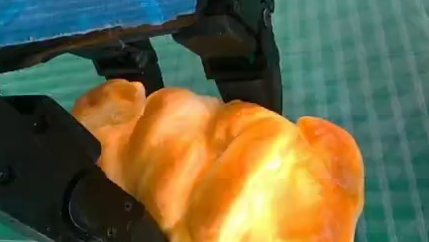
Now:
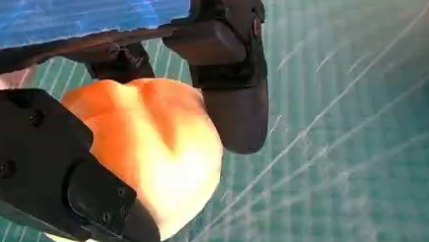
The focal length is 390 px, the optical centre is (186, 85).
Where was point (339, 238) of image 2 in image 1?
out of view
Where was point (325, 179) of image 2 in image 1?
out of view
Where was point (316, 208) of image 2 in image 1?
out of view
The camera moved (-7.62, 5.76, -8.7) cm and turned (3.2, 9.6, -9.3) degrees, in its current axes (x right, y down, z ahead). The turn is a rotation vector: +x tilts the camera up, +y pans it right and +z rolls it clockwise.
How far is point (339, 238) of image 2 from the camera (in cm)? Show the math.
In image 1: out of view, so can't triangulate
Estimated depth ≈ 18.1 cm
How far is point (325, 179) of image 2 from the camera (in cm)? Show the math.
In image 1: out of view, so can't triangulate
Estimated depth ≈ 19.9 cm
